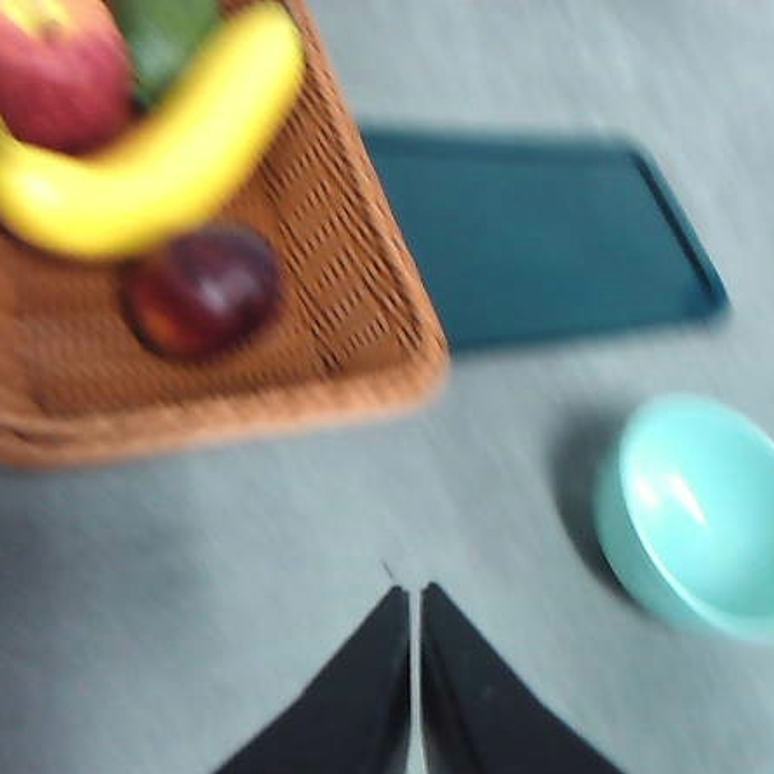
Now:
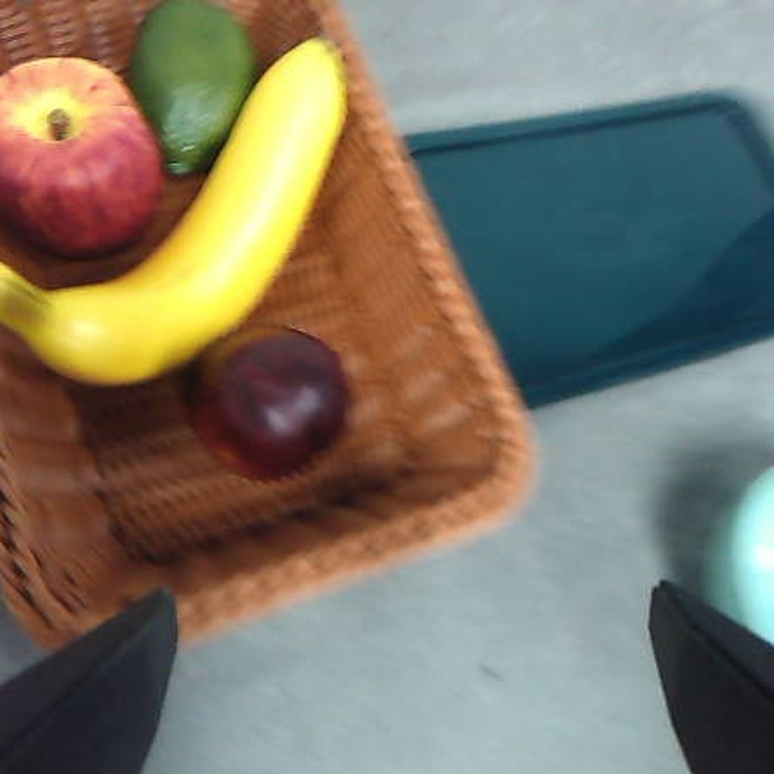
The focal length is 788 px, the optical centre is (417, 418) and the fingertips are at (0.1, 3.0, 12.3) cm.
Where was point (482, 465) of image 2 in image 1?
[398, 356]
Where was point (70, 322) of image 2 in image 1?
[30, 173]
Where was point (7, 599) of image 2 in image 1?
out of view
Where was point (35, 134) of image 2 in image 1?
[20, 24]
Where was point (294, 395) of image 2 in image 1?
[231, 275]
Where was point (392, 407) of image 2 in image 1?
[316, 321]
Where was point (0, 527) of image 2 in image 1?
out of view
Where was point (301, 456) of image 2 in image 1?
[229, 337]
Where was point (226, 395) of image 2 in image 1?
[167, 263]
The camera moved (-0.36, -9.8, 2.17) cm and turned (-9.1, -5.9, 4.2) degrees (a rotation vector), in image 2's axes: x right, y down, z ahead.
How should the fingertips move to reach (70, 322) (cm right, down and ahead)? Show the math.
In image 1: (30, 173)
Lens distortion: small
Corrected for the turn = (30, 173) rotated by (9.1, 5.9, -4.2) degrees = (85, 70)
Shift in y = 70 - 322 = -252 px
Pixels from centre = 70 - 418 = -348 px
Depth = (focal length * move down - pixels from centre * move ahead) / shift = (788 * (-9.8) - (-348) * 2.17) / (-252) = (-7722.4 - (-755.16)) / (-252) = -6967.24 / (-252) = 27.6 cm
Right of the camera = (x - centre x) * depth / focal length = (70 - 417) * 27.6 / 788 = -12.2 cm
Down from the camera = (y - centre y) * depth / focal length = (322 - 418) * 27.6 / 788 = -3.4 cm
Offset = (right, down, depth) - fingertips = (-12.2, -3.4, 27.6) - (0.1, 3.0, 12.3) = (-12.3, -6.4, 15.3) cm
Is that point where the fingertips would close? no
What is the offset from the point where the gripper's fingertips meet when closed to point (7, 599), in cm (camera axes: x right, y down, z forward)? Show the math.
In image 1: out of view, so can't triangulate
Depth: about 25.1 cm
Right of the camera: about -12.9 cm
Down from the camera: about 5.7 cm
Offset = (right, down, depth) - fingertips = (-12.9, 5.7, 25.1) - (0.1, 3.0, 12.3) = (-13.0, 2.7, 12.8) cm
Is that point where the fingertips would close? no
